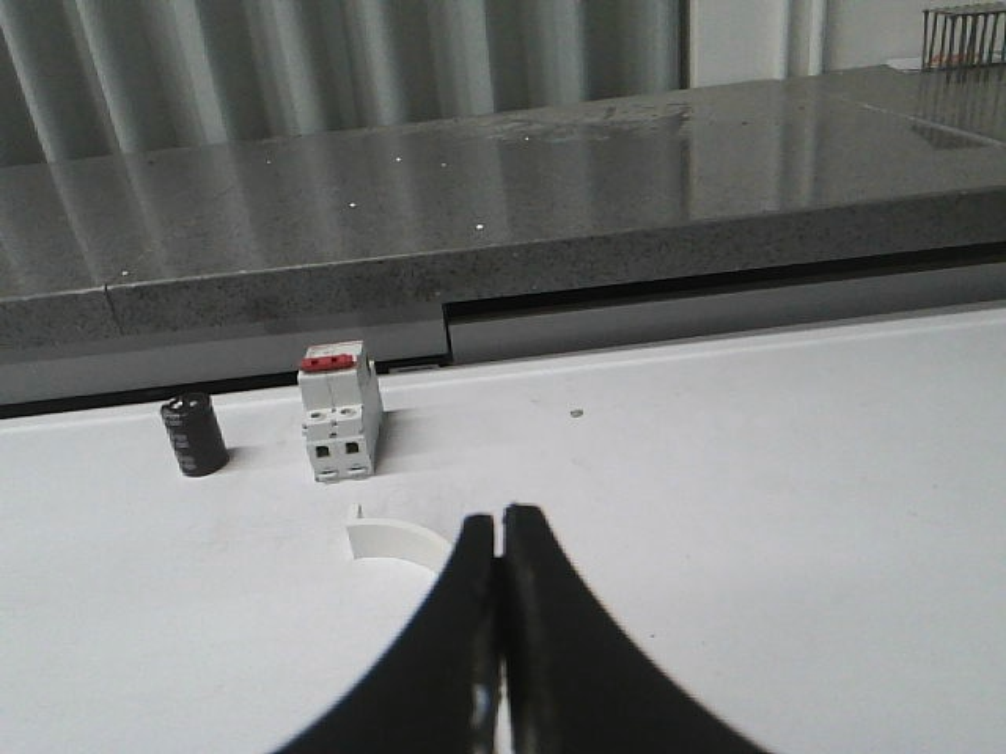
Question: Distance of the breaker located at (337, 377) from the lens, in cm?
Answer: Close to 45.6 cm.

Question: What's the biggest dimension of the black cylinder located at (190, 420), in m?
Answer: Around 0.052 m long.

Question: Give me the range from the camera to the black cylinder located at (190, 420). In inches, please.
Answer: Estimated at 18.8 in.

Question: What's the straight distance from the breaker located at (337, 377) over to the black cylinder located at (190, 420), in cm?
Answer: About 9.9 cm, straight-line.

